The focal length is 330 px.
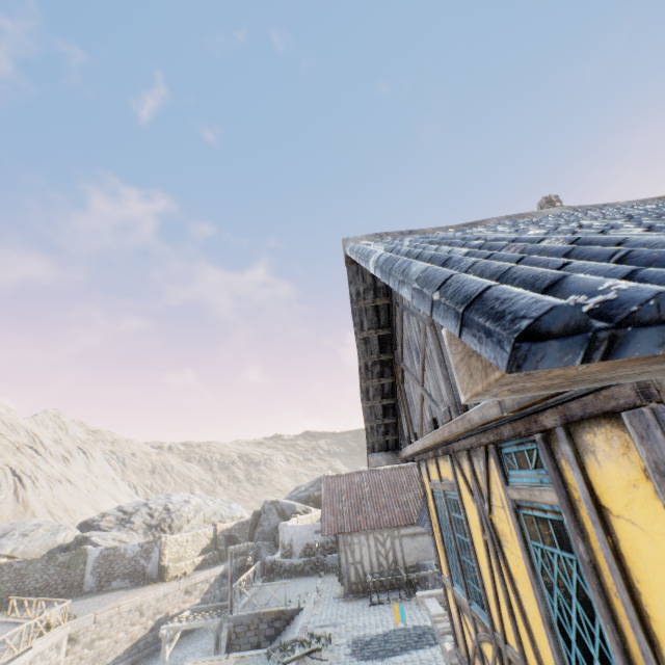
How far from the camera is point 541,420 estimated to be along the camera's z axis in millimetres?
2080

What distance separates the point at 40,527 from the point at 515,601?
4517 cm

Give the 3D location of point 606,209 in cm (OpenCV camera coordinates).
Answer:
(340, -153, 413)

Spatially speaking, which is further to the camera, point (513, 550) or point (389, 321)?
point (389, 321)

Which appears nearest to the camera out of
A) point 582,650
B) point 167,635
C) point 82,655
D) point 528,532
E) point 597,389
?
point 597,389

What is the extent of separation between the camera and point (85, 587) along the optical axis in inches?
1037

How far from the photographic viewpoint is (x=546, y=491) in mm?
2168

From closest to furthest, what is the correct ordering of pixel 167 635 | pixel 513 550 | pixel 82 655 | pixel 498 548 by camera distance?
pixel 513 550 → pixel 498 548 → pixel 167 635 → pixel 82 655

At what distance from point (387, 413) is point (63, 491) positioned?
2978 inches

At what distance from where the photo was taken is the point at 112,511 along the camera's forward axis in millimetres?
37656

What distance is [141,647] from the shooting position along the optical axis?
21.8 m

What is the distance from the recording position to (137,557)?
90.3ft

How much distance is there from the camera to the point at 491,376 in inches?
31.0

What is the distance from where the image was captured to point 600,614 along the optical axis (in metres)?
1.81

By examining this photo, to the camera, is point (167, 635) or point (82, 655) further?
point (82, 655)

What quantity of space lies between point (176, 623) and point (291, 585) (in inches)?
261

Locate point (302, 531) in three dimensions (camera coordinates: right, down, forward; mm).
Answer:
(-2202, 14793, 24719)

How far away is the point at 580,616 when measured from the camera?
80.1 inches

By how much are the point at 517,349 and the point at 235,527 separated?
137ft

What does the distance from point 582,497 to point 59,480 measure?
82544 mm

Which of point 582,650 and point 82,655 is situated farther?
point 82,655

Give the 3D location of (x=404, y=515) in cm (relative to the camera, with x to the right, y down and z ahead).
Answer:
(416, 1057, 1916)

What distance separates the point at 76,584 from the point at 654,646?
3770cm
